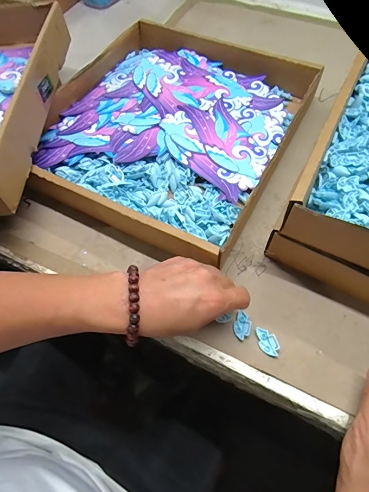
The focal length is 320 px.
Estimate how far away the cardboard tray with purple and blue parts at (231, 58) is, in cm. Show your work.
Endpoints: (60, 87), (268, 183)
Real span ~ 34.4 cm
Span in pixels = sqrt((268 - 60)**2 + (183 - 87)**2) = 229 px
Depth = focal length * real span / span in pixels = 320 * 34.4 / 229 = 48.1 cm
